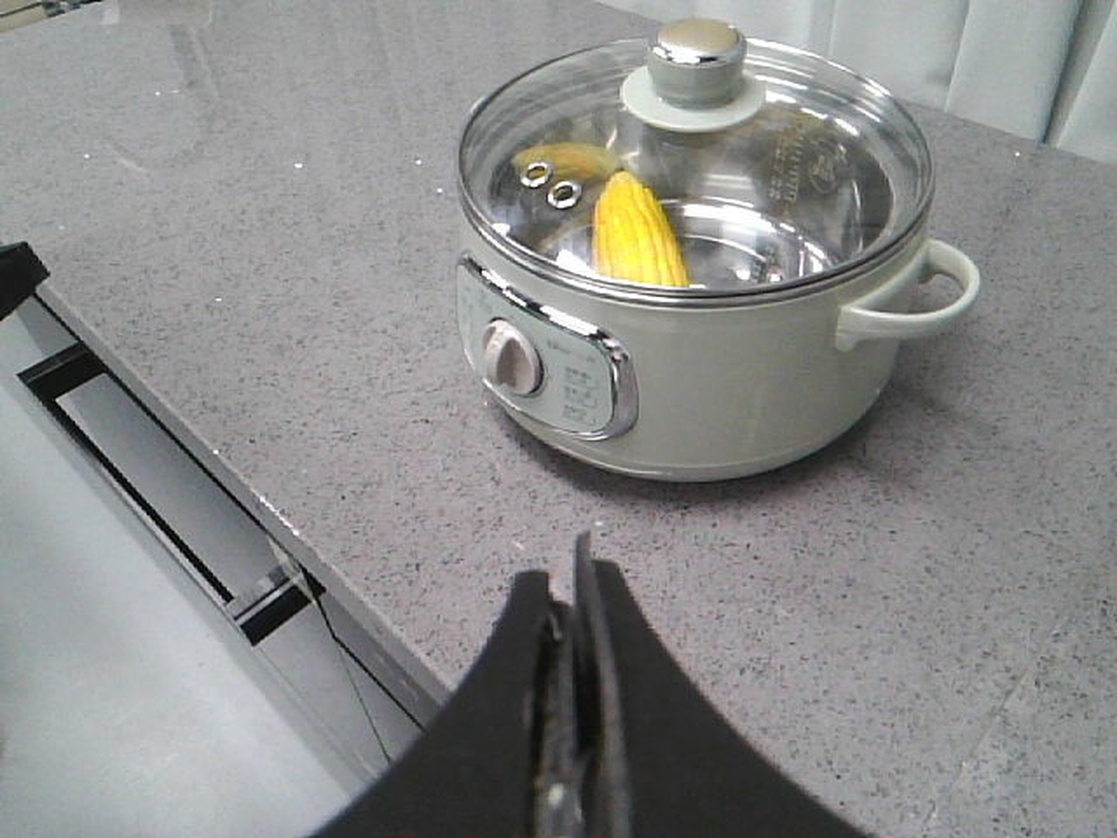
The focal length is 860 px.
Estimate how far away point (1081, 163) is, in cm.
66.9
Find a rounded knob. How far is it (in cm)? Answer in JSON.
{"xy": [513, 365], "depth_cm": 41.1}
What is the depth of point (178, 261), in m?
0.630
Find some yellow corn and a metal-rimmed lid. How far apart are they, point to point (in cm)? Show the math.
Yellow corn: at (634, 236), depth ≈ 46.4 cm
Metal-rimmed lid: at (786, 192), depth ≈ 49.4 cm
Difference in the image plane ≈ 9.5 cm
Depth difference = 49.4 - 46.4 = 3.0 cm
Total distance = sqrt(difference in the image plane^2 + depth difference^2) = sqrt(9.5^2 + 3.0^2) = 10.0 cm
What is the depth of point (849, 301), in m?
0.371
